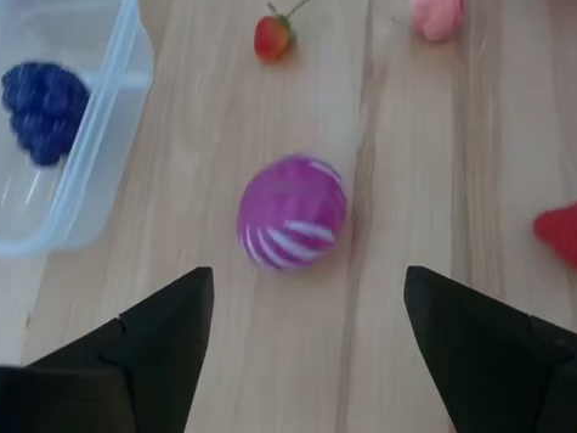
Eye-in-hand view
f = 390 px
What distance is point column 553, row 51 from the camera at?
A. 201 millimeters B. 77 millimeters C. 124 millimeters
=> A.
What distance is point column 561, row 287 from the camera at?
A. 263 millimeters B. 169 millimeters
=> B.
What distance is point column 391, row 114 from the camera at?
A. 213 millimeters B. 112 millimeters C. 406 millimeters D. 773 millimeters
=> A.
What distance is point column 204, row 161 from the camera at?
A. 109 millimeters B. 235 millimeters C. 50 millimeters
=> B.
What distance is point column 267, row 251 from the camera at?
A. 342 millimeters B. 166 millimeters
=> B.
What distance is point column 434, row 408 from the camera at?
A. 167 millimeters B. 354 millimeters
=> A.
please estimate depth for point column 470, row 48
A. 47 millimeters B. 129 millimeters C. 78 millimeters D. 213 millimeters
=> D.
